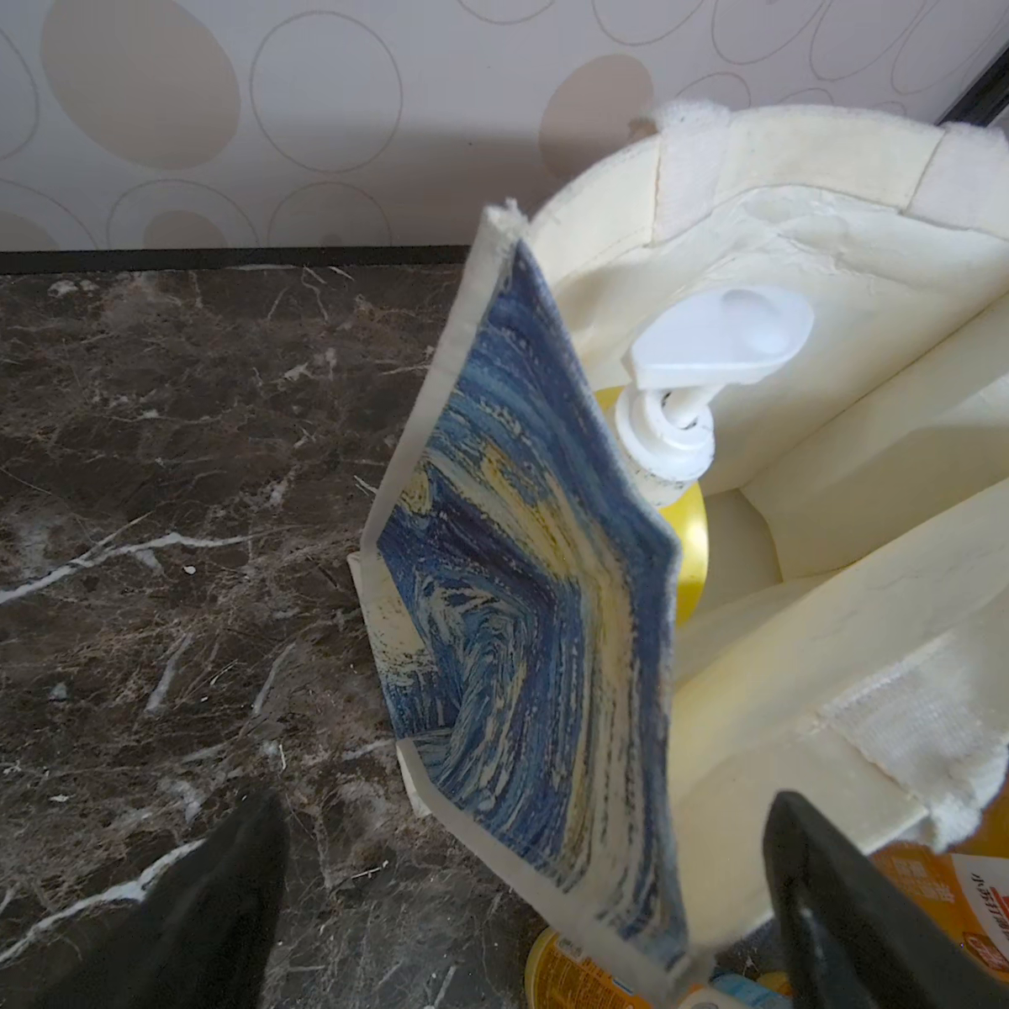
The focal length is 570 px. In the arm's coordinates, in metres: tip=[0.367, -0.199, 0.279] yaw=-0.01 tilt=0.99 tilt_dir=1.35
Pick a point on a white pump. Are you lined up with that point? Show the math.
White pump: pixel (730, 334)
Where the gripper would land, going straight down: (383, 822)
Gap right in the picture: about 0.044 m
Gap up in the picture: about 0.094 m
Picture right, in the arm's axes = (cos(yaw), sin(yaw)) = (cos(-0.01), sin(-0.01)) = (1.000, -0.010)
Picture up, in the arm's axes = (-sin(yaw), cos(yaw)) = (0.010, 1.000)
Move = gap right * picture right + gap up * picture up = 0.044 * (1.000, -0.010) + 0.094 * (0.010, 1.000) = (0.045, 0.094) m
New position = tip + move = (0.367, -0.199) + (0.045, 0.094) = (0.412, -0.105) m
Length of the move = sqrt(0.045^2 + 0.094^2) = 0.104 m
Lined up (within 0.02 m)? 0.104 >= 0.02, so no
